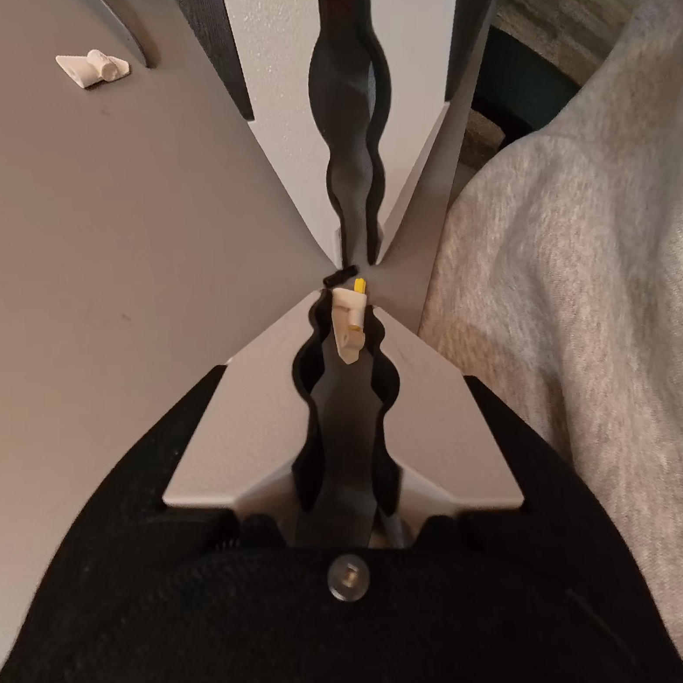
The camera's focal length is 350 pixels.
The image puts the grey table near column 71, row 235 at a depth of 13.0 centimetres.
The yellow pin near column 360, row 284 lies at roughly 15.3 centimetres from the camera.
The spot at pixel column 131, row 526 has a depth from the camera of 6.2 centimetres.
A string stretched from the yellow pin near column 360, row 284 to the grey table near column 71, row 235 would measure 10.8 centimetres.
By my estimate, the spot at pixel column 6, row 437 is 11.2 centimetres from the camera.
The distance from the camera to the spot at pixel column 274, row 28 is 9.7 centimetres.
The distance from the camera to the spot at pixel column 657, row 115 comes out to 16.6 centimetres.
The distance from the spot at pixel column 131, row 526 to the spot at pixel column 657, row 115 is 26.1 centimetres.
